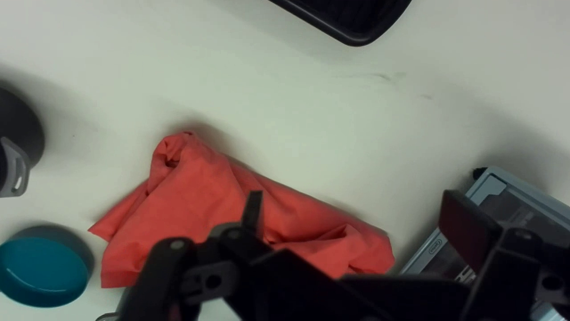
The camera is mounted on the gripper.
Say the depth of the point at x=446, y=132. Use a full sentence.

The distance from the camera to the point at x=446, y=132 is 449 mm.

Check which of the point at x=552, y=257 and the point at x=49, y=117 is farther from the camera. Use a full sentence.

Between the point at x=552, y=257 and the point at x=49, y=117, the more distant from the lens is the point at x=49, y=117.

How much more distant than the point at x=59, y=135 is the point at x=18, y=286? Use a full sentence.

The depth gap between the point at x=59, y=135 and the farther point at x=18, y=286 is 57 mm.

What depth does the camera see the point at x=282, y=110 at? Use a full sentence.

The estimated depth of the point at x=282, y=110 from the camera is 404 mm.

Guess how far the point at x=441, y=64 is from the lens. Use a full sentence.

The photo places the point at x=441, y=64 at a depth of 409 mm.

